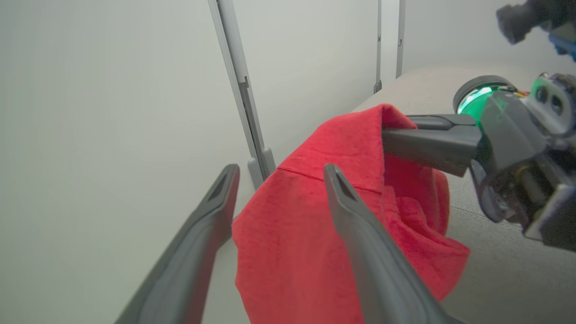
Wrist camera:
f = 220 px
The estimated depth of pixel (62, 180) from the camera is 39.0 cm.
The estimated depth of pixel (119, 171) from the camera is 46.2 cm.
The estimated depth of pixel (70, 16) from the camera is 35.6 cm.
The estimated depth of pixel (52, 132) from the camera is 36.8 cm.
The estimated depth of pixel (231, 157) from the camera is 68.7 cm.
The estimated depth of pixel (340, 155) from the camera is 12.5 cm.
